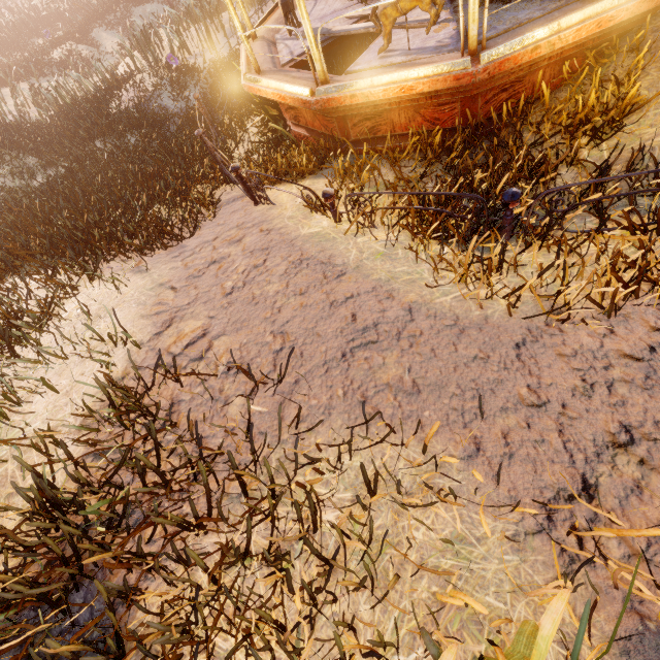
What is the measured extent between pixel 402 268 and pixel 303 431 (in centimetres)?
205

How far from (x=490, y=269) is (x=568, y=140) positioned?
2.34m

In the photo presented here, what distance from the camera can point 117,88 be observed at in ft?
34.3

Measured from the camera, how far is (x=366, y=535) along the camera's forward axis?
6.47ft

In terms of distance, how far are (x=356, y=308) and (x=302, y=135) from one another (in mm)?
4822

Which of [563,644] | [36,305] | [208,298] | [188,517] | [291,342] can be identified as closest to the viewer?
[563,644]

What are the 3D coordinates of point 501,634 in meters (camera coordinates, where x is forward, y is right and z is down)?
(1.63, 0.85, 1.50)

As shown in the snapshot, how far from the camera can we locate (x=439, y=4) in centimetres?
403

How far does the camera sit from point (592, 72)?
13.5ft

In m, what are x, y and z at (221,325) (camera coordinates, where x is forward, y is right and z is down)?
(3.45, -1.14, -0.05)

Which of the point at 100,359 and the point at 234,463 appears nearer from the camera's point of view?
the point at 234,463

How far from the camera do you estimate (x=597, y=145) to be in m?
3.74

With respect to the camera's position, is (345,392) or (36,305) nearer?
(345,392)

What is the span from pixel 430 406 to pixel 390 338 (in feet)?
2.21

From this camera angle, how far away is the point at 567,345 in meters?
2.58

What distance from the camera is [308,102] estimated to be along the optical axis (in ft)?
15.0

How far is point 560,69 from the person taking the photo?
4.14m

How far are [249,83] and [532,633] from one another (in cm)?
722

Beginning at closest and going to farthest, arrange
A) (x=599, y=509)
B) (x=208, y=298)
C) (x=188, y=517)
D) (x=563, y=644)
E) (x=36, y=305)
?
(x=563, y=644)
(x=599, y=509)
(x=188, y=517)
(x=208, y=298)
(x=36, y=305)

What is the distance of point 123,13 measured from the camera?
61.3 feet

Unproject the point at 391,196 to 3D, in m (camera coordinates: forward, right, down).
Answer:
(4.67, 0.87, -1.89)

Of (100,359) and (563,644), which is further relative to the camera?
(100,359)

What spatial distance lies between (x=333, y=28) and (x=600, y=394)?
7.00 metres
